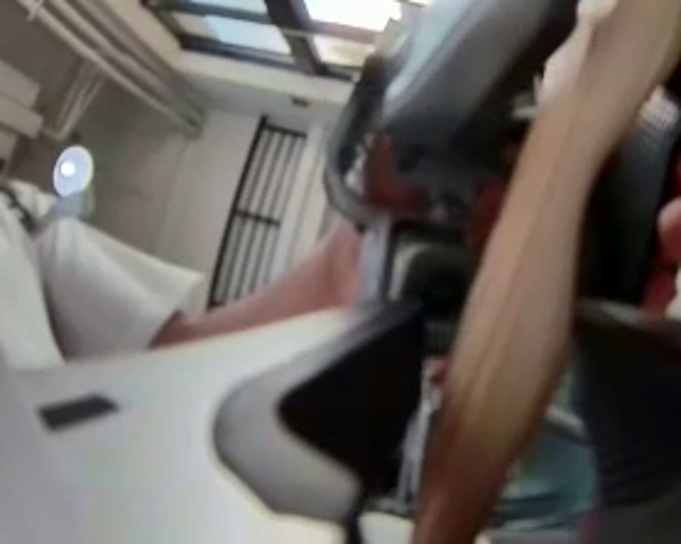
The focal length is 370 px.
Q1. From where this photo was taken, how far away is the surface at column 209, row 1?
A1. 3.13m.

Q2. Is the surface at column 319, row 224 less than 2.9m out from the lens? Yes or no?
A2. No.

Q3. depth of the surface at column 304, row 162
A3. 5.01m.

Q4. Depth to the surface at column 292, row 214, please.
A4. 5.06m.

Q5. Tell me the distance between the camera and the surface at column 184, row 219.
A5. 5.64m.

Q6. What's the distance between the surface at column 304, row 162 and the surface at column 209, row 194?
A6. 1.55m.

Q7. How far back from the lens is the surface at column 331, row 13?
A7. 2.68m.

